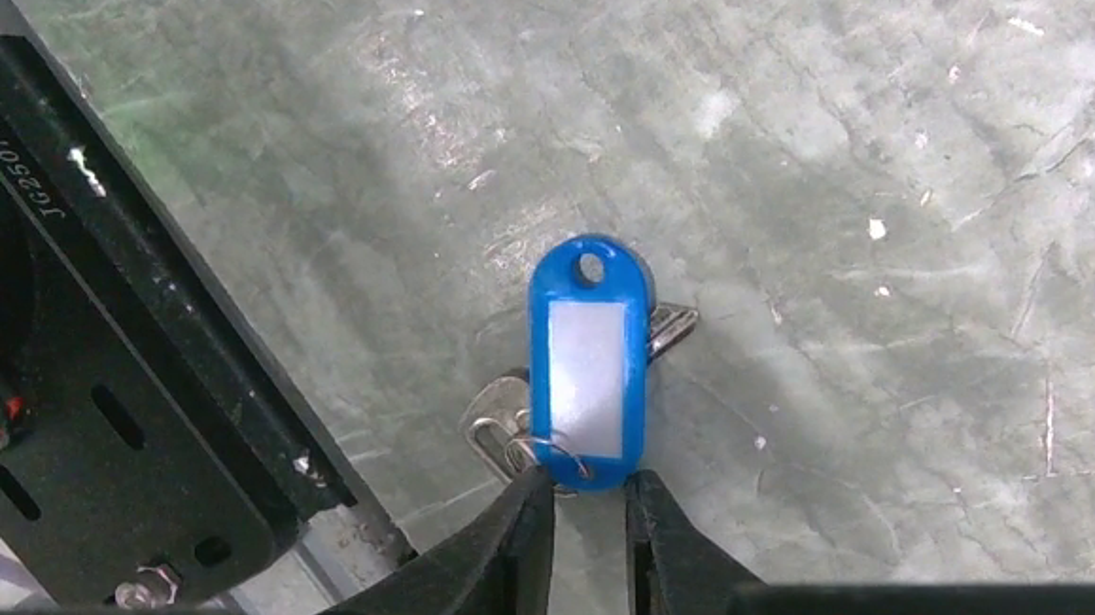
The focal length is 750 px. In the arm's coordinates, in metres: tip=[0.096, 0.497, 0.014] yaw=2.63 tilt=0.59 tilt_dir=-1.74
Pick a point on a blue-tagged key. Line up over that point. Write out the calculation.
Blue-tagged key: pixel (590, 294)
Where the gripper would land: (603, 476)
Gap right in the picture ≈ -0.001 m
Gap up in the picture ≈ 0.037 m
Picture right, in the arm's axes = (cos(yaw), sin(yaw)) = (cos(2.63), sin(2.63)) = (-0.872, 0.490)
Picture up, in the arm's axes = (-sin(yaw), cos(yaw)) = (-0.490, -0.872)
Move = gap right · picture right + gap up · picture up = -0.001 · (-0.872, 0.490) + 0.037 · (-0.490, -0.872) = (-0.017, -0.033) m
Goal = tip + move = (0.096, 0.497) + (-0.017, -0.033) = (0.079, 0.464) m
Distance to move = √((-0.017)² + (-0.033)²) = 0.037 m
Already lined up (within 0.02 m)? 0.037 ≥ 0.02, so no
